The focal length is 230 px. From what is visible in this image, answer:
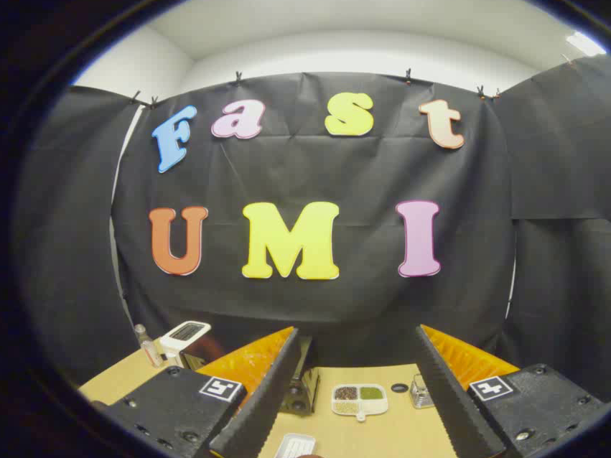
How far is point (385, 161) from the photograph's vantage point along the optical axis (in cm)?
78.4

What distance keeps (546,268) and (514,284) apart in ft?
0.62

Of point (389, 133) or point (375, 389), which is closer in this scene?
point (375, 389)

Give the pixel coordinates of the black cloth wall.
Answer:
(583, 250)

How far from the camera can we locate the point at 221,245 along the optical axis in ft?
2.81

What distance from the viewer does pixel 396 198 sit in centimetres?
76.7

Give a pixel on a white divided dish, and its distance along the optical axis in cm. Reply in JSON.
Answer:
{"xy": [360, 402], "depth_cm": 45.1}

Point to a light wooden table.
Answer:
[395, 446]

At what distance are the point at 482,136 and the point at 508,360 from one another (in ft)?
3.70

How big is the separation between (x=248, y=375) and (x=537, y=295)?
37.43 inches

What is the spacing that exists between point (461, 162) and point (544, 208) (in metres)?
0.39

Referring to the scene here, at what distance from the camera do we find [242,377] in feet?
0.27

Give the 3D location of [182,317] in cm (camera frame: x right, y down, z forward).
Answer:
(-56.0, 41.3, 82.4)

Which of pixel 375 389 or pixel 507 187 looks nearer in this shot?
pixel 375 389

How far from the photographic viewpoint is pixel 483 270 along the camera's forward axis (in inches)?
26.10

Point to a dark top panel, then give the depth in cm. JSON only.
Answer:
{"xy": [185, 335], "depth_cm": 63.0}

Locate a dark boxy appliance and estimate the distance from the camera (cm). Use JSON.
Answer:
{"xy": [300, 388], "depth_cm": 40.4}

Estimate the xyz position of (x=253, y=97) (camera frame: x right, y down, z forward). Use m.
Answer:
(-0.282, -0.679, 0.875)

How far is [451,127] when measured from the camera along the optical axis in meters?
0.72

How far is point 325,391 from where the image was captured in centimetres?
53.2

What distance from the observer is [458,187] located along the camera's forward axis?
2.284 feet

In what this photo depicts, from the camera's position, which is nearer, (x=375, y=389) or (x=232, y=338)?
(x=375, y=389)

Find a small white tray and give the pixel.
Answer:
(294, 448)
